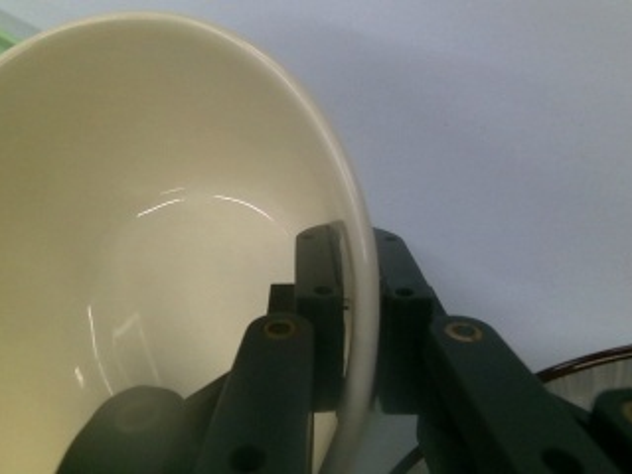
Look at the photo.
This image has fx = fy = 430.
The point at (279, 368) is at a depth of 0.060 meters.
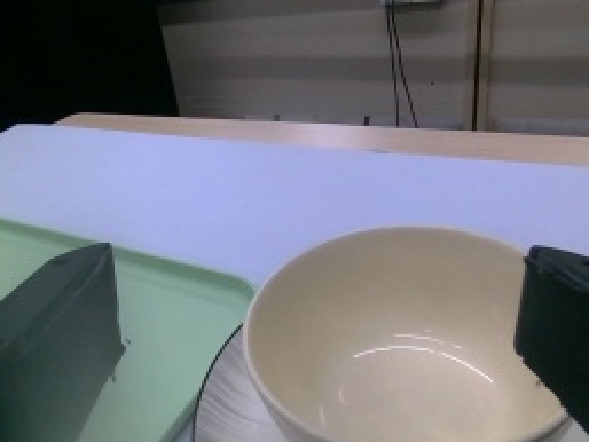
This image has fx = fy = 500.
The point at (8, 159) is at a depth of 0.610 meters.
